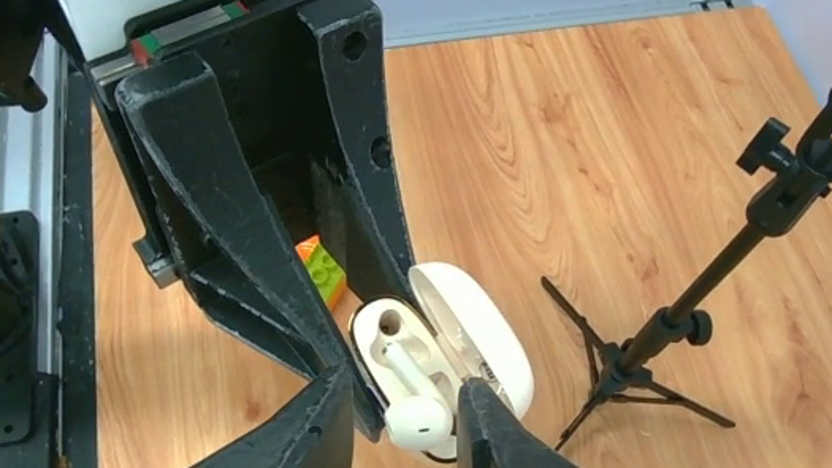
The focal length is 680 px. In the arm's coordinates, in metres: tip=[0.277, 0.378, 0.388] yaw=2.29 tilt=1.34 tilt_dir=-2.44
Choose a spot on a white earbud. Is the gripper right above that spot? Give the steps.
White earbud: pixel (420, 421)
Spot straight below the gripper: (396, 437)
Gap right in the image ≈ 0.007 m
Gap up in the image ≈ 0.003 m
Image right, in the arm's axes = (cos(yaw), sin(yaw)) = (cos(2.29), sin(2.29)) = (-0.659, 0.752)
Image up, in the arm's axes = (-sin(yaw), cos(yaw)) = (-0.752, -0.659)
Move = gap right * image right + gap up * image up = 0.007 * (-0.659, 0.752) + 0.003 * (-0.752, -0.659) = (-0.007, 0.003) m
Target = tip + move = (0.277, 0.378) + (-0.007, 0.003) = (0.270, 0.381) m
Length of the move = sqrt((-0.007)^2 + 0.003^2) = 0.008 m
Lined up (within 0.02 m)? 0.008 < 0.02, so yes
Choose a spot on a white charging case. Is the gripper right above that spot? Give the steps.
White charging case: pixel (458, 338)
Spot straight below the gripper: (396, 437)
Gap right in the image ≈ 0.017 m
Gap up in the image ≈ 0.025 m
Image right, in the arm's axes = (cos(yaw), sin(yaw)) = (cos(2.29), sin(2.29)) = (-0.659, 0.752)
Image up, in the arm's axes = (-sin(yaw), cos(yaw)) = (-0.752, -0.659)
Move = gap right * image right + gap up * image up = 0.017 * (-0.659, 0.752) + 0.025 * (-0.752, -0.659) = (-0.030, -0.004) m
Target = tip + move = (0.277, 0.378) + (-0.030, -0.004) = (0.247, 0.374) m
Length of the move = sqrt((-0.030)^2 + (-0.004)^2) = 0.030 m
Lined up (within 0.02 m)? 0.030 >= 0.02, so no
